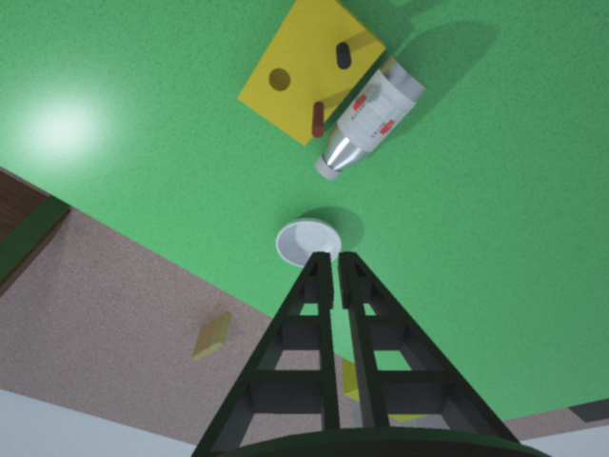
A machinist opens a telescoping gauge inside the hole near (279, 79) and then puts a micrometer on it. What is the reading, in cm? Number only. 2.1
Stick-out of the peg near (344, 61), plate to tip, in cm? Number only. 3.9
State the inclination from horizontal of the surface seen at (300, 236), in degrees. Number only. 0
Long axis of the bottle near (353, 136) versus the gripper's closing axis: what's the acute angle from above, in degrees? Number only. 56
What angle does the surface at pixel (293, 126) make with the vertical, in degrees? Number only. 90
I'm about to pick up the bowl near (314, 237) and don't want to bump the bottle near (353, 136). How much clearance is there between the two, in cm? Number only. 7.4
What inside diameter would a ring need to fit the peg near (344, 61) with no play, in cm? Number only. 1.2
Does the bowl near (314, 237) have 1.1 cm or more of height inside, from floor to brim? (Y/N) Y
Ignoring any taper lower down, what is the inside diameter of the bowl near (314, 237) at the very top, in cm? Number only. 8.7
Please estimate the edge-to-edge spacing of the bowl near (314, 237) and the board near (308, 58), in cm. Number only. 10.6
